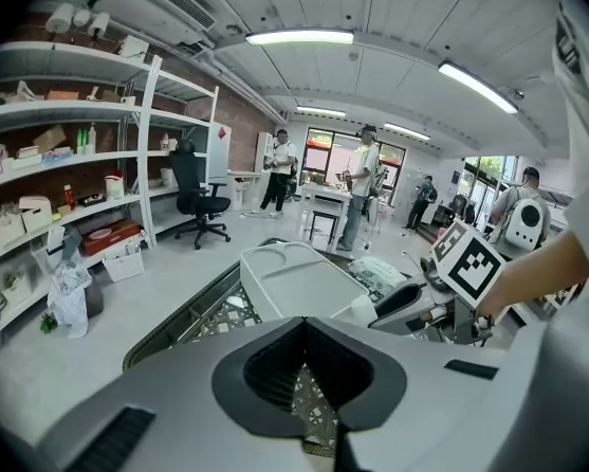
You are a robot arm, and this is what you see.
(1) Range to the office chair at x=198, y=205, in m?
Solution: Approximately 1.59 m.
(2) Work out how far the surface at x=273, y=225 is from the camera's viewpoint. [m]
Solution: Roughly 2.66 m from the viewpoint.
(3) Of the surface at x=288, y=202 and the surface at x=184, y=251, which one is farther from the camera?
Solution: Probably the surface at x=288, y=202.
